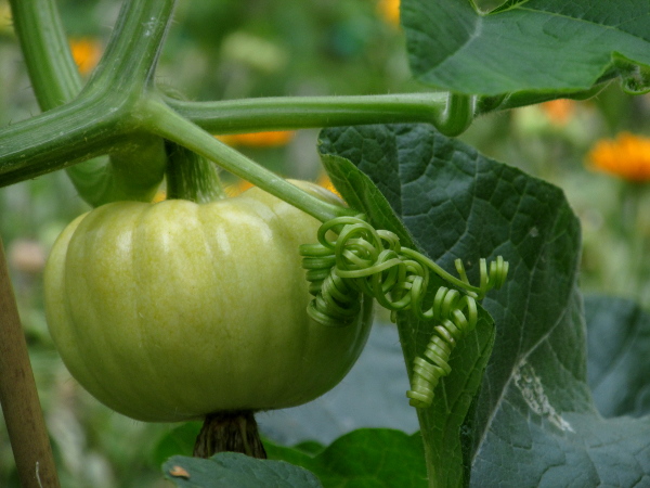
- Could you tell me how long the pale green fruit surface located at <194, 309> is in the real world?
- 10.2 cm.
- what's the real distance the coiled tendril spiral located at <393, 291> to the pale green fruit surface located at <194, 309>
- 6.1 cm.
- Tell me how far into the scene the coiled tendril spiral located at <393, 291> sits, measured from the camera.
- 40.8 cm.
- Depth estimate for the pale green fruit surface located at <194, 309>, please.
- 40.9 cm.
